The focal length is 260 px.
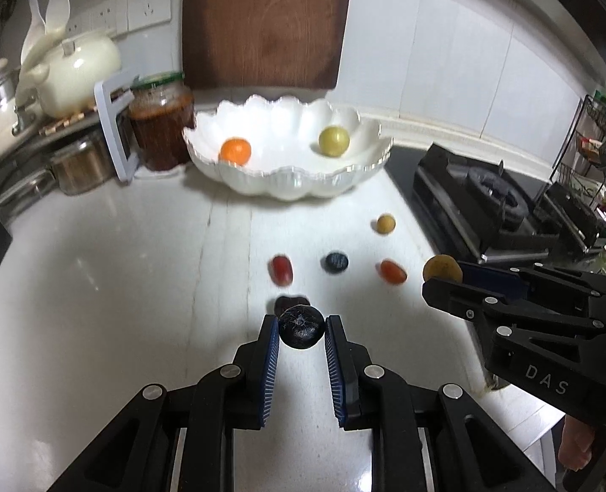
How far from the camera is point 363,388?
0.071 meters

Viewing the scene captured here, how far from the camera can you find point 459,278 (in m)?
0.141

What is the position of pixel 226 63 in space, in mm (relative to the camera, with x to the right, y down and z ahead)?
(-125, -305, 343)

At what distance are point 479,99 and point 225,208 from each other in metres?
0.602

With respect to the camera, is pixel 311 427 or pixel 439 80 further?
pixel 439 80

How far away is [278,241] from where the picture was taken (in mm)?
268

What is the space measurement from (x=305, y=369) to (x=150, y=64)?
1.753 ft

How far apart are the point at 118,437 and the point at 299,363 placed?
0.156 metres

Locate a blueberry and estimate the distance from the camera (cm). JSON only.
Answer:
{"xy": [301, 327], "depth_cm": 11.3}

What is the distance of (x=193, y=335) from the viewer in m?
0.190

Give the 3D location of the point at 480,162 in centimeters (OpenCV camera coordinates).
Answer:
(32.2, -15.5, 37.5)

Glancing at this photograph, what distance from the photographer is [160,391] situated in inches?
2.37

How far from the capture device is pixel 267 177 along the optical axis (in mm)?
242

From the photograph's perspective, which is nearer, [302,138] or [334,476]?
[334,476]

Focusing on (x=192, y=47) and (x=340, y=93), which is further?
(x=340, y=93)

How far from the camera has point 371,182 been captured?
1.193 ft

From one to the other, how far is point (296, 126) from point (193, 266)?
12.53 inches

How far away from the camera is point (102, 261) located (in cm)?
23.0
